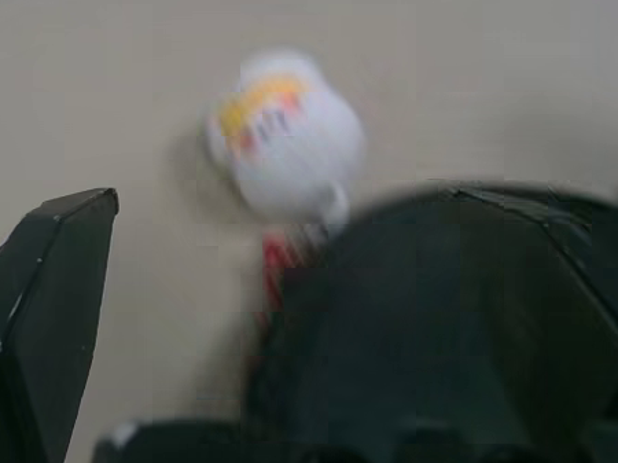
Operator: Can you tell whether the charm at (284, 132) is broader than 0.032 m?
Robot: yes
